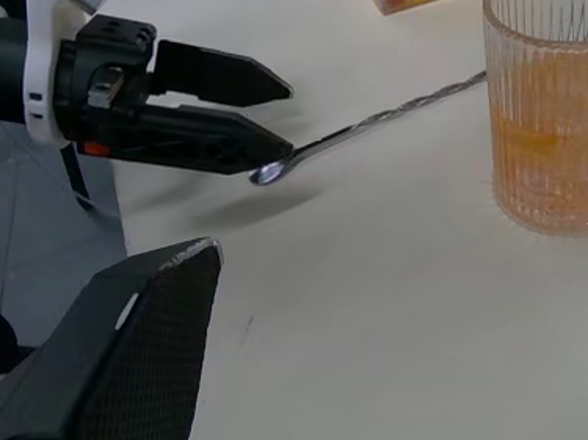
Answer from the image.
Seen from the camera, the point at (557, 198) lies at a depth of 24 centimeters.
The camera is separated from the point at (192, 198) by 33 centimeters.
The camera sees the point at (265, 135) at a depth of 28 centimeters.
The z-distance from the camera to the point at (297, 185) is 32 centimeters.
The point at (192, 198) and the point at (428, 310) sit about 15 centimeters from each other.
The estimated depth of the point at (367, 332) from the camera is 25 centimeters.
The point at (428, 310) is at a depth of 25 centimeters.
